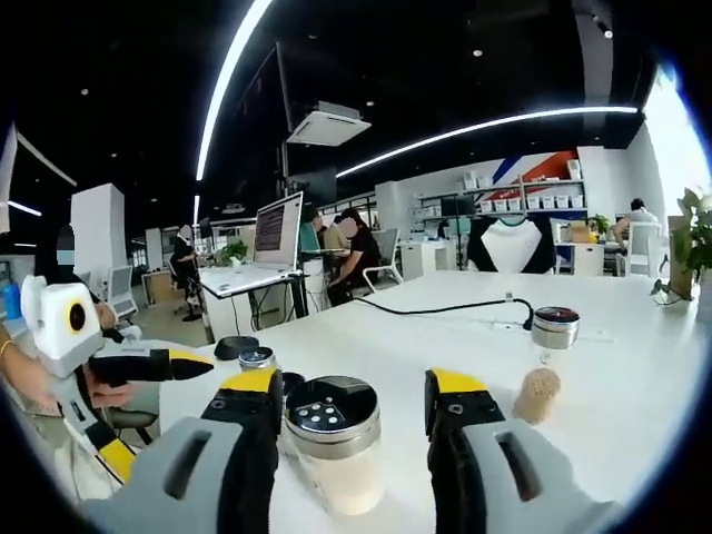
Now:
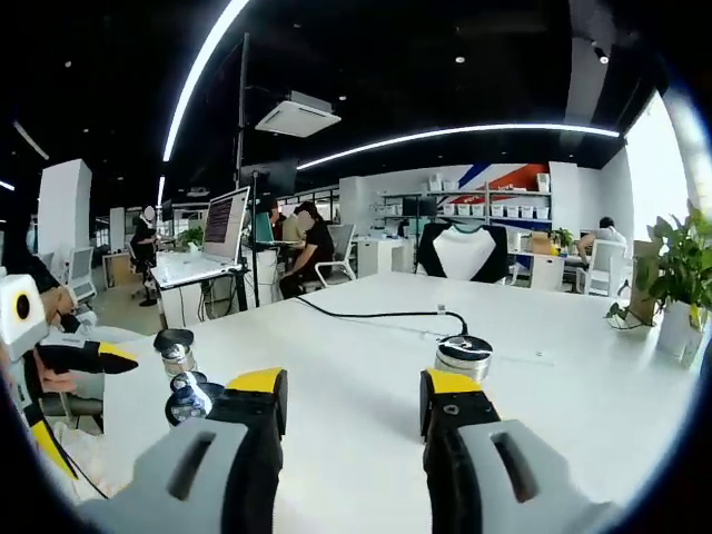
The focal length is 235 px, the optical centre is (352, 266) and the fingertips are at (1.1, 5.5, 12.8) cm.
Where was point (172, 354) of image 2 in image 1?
[253, 358]
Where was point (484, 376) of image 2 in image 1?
[572, 347]
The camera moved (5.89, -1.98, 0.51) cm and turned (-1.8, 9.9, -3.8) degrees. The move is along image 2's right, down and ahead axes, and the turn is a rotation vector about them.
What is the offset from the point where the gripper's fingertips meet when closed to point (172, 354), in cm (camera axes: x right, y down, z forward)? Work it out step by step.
In image 1: (253, 358)
Lens distortion: too large to triangulate
Depth by eye ≈ 20.6 cm
Right of the camera ≈ -21.7 cm
Down from the camera ≈ 10.6 cm
From the fingertips = (right, down, depth) − fingertips = (-21.7, 10.6, 20.6) − (1.1, 5.5, 12.8) = (-22.8, 5.1, 7.8) cm
Between the fingers? no
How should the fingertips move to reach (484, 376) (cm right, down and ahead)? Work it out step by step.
In image 1: (572, 347)
Lens distortion: too large to triangulate
Depth by eye ≈ 16.6 cm
Right of the camera ≈ 11.6 cm
Down from the camera ≈ 9.7 cm
From the fingertips = (right, down, depth) − fingertips = (11.6, 9.7, 16.6) − (1.1, 5.5, 12.8) = (10.5, 4.2, 3.8) cm
Between the fingers? no
